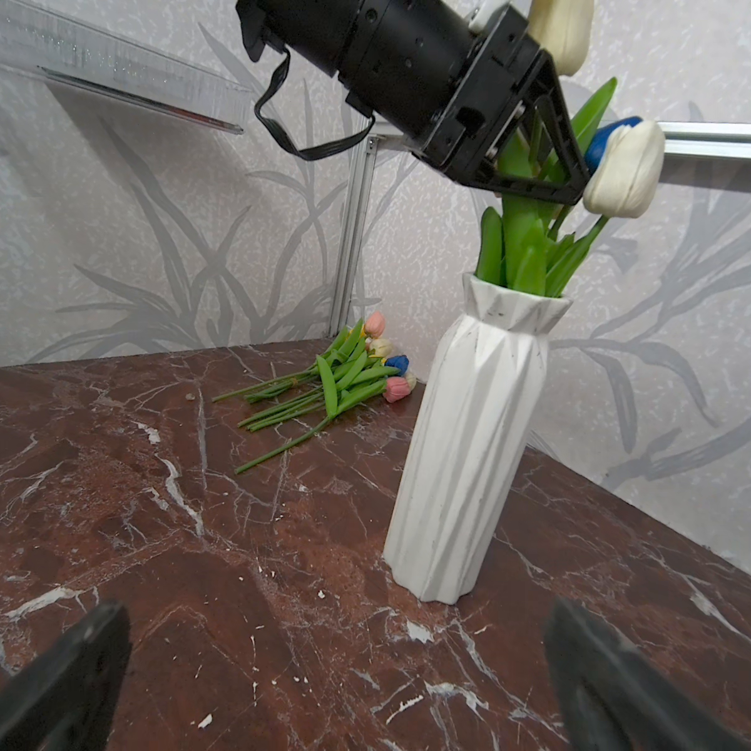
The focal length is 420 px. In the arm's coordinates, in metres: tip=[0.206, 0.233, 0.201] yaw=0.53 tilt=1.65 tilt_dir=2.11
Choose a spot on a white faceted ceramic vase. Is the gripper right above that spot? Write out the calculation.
White faceted ceramic vase: at (468, 442)
Going straight down, the gripper lands: below the image
Gap right in the image ≈ 0.107 m
Gap up in the image ≈ 0.187 m
Image right, in the arm's axes = (cos(yaw), sin(yaw)) = (cos(0.53), sin(0.53)) = (0.863, 0.506)
Image up, in the arm's axes = (-sin(yaw), cos(yaw)) = (-0.506, 0.863)
Move = gap right · image right + gap up · image up = 0.107 · (0.863, 0.506) + 0.187 · (-0.506, 0.863) = (-0.002, 0.216) m
Goal = tip + move = (0.206, 0.233) + (-0.002, 0.216) = (0.204, 0.449) m
Distance to move = √((-0.002)² + 0.216²) = 0.216 m
Lined up (within 0.02 m)? 0.216 ≥ 0.02, so no
